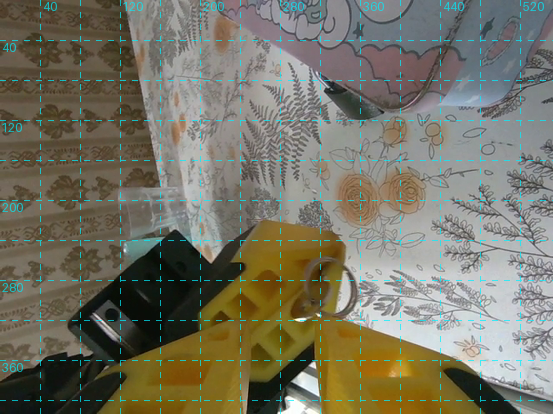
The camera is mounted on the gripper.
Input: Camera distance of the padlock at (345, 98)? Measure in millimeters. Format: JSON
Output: {"value_mm": 207}
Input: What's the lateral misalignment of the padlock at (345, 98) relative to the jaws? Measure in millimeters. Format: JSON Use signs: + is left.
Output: {"left_mm": -41}
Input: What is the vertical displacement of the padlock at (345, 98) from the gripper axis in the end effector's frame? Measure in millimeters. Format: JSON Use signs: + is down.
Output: {"down_mm": -44}
